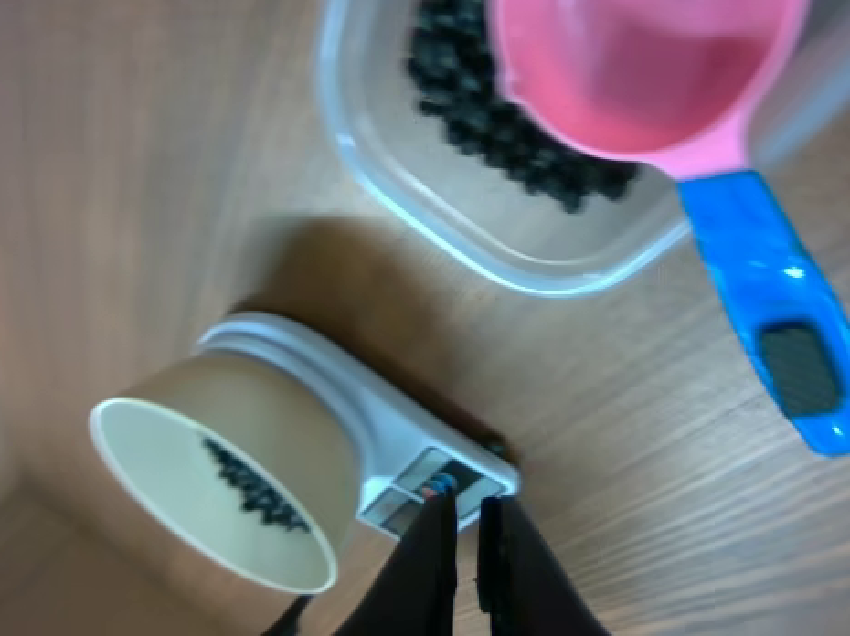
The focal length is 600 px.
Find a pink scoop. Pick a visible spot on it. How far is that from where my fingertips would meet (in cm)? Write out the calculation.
Where the fingertips would meet: at (473, 523), depth: about 9.5 cm
Pink scoop: at (640, 63), depth: about 16.7 cm
Ahead = object depth - fingertip depth = 16.7 - 9.5 = 7.2 cm
Right of the fingertips: about 4.7 cm
Down from the fingertips: about -10.3 cm
Total distance = sqrt(ahead^2 + right^2 + down^2) = sqrt(7.2^2 + 4.7^2 + (-10.3)^2) = 13.4 cm
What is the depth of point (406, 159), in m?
0.197
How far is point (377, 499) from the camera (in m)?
0.428
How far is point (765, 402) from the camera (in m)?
0.274
